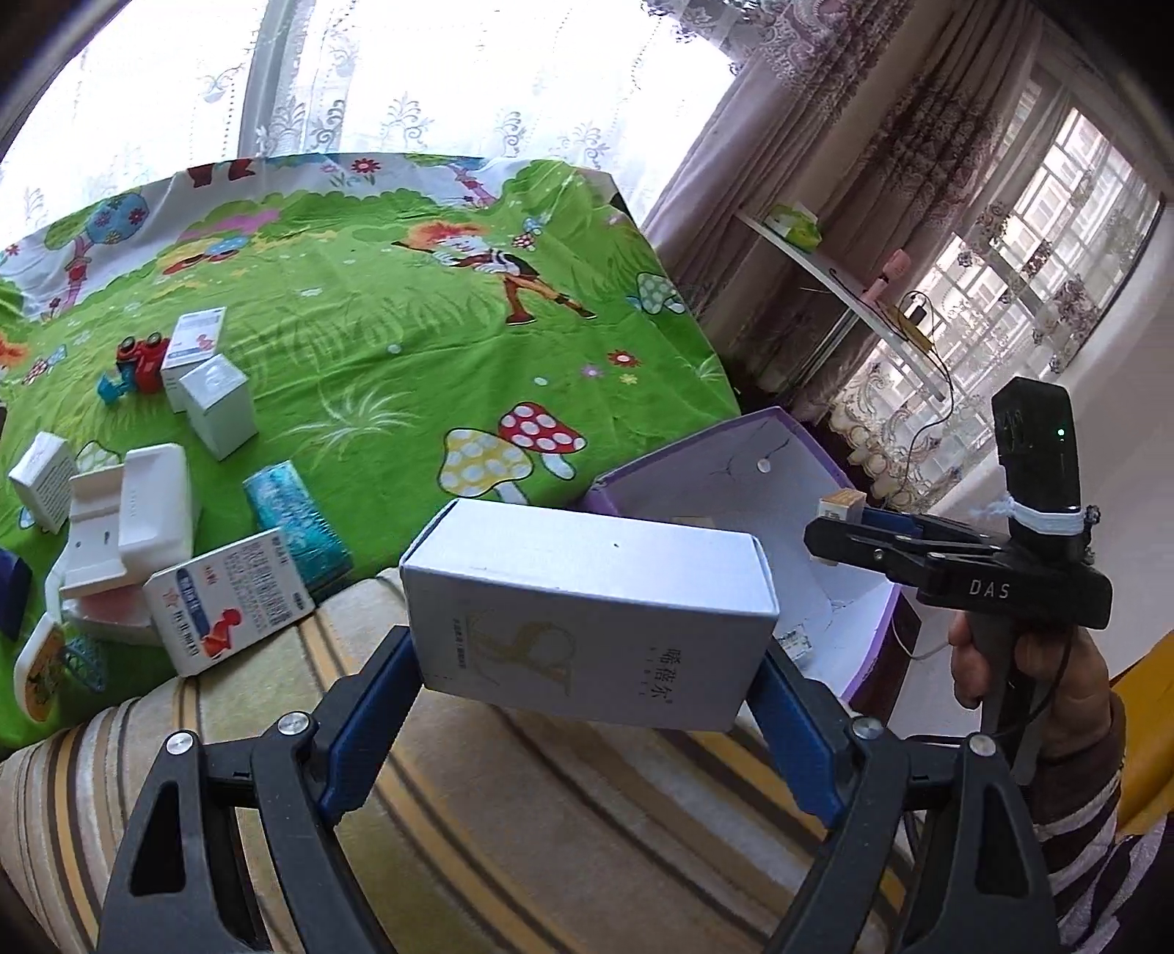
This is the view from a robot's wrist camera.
In this picture, how far from the camera is the striped cushion? Answer: 10.4 cm
In this picture, how far from the camera is the white rectangular cardboard box? Answer: 8.8 cm
Looking at the picture, what's the actual width of the white rectangular cardboard box? Answer: 5.1 cm
